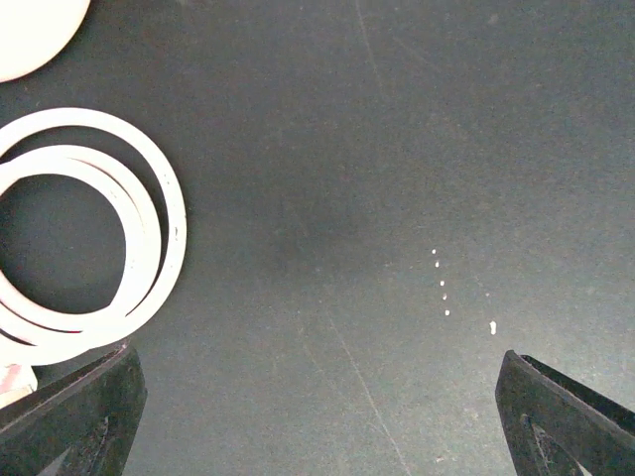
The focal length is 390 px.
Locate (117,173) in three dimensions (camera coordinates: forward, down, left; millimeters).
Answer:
(164, -29, 85)

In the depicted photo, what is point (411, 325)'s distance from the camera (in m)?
0.168

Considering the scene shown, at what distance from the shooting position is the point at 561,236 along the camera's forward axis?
164 mm

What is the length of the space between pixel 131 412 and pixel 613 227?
189 millimetres

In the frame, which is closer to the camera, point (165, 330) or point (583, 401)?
point (583, 401)

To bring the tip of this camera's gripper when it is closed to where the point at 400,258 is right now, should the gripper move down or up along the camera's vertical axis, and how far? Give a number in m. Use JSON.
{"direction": "up", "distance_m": 0.026}

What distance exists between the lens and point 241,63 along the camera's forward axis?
168 millimetres

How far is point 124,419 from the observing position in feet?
0.284

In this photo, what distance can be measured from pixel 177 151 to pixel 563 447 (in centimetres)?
16.5

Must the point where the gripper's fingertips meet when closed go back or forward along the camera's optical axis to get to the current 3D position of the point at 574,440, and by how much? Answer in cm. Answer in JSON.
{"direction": "back", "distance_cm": 2.9}

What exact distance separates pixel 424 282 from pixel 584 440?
10.4 cm

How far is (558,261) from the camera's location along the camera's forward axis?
0.539ft

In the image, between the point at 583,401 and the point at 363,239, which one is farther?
the point at 363,239

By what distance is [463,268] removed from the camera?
6.54 inches

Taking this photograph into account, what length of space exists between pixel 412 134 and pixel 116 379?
0.139 m

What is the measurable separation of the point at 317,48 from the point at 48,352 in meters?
0.164

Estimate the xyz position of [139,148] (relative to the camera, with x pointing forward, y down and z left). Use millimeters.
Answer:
(165, -40, 76)

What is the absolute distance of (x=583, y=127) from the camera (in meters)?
0.162

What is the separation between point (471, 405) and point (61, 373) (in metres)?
0.184

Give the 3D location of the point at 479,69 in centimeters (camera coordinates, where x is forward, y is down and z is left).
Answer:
(16.3, -7.2, -6.8)

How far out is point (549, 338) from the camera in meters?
0.165

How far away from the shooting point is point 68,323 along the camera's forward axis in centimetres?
16.5

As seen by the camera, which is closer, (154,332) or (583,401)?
(583,401)

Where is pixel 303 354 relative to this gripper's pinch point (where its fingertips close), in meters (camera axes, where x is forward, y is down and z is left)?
(0.075, 0.017, 0.007)

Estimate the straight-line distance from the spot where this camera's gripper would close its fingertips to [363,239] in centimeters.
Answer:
8.2
